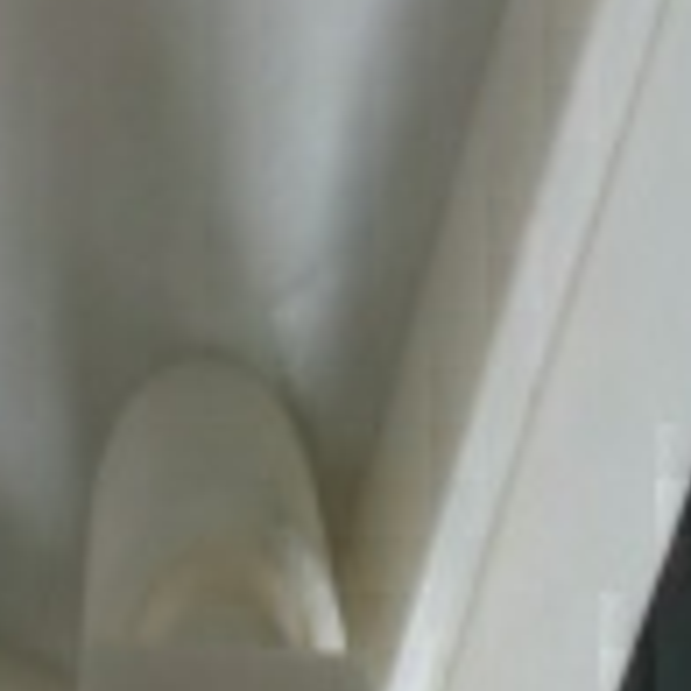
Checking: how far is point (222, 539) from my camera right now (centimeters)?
13.1 cm
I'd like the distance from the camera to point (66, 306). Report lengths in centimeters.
14.8 cm
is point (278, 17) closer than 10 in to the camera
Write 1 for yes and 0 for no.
1
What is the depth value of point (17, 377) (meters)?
0.148 m
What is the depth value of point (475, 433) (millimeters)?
133 mm
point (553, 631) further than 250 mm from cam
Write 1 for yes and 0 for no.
0
